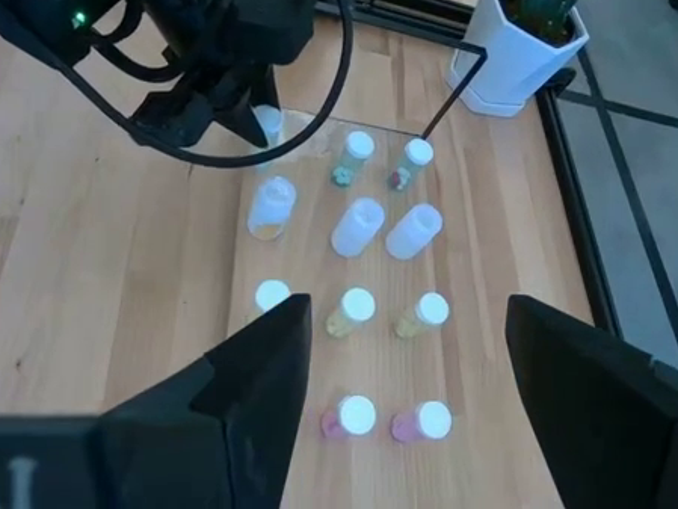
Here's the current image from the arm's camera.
<question>I'm aiming for the yellowish bottle at x=423, y=319: left or right from here?</question>
<answer>Right</answer>
<question>In gripper-forward terms, how far away is the yellowish bottle at x=423, y=319 from the tips? No need to be exact. Say it as you would aloud.</question>
<answer>Twenty-six centimetres</answer>
<question>Vertically, in the gripper's view, how far is the yellowish bottle at x=423, y=319 from the jaws' center line? No need to be exact. Say it as you would aloud.</question>
<answer>Down by fifteen centimetres</answer>
